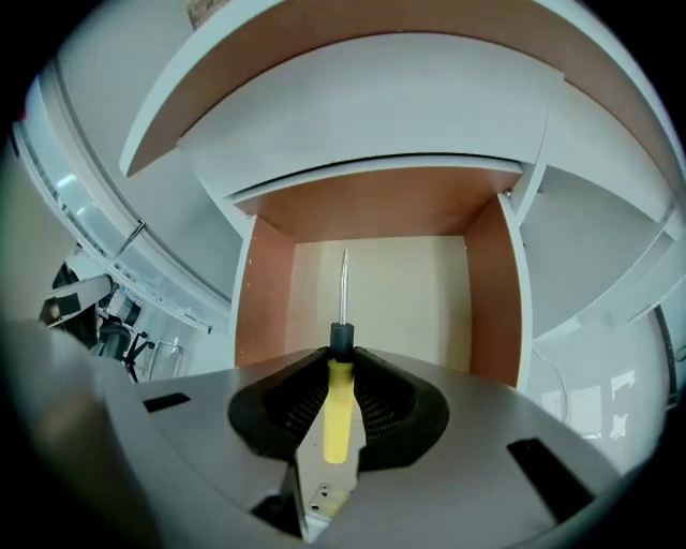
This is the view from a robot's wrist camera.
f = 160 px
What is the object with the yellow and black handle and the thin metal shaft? A screwdriver
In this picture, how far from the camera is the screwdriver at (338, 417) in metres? roughly 0.101m
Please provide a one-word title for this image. Robotics
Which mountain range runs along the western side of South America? The Andes
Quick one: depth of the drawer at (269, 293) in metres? roughly 0.215m
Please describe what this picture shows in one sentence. A gripper holds a screwdriver above an open, empty drawer in a white piece of furniture, seen through a wide-angle lens.
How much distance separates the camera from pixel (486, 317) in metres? roughly 0.145m
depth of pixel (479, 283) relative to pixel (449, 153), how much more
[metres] roughly 0.068m
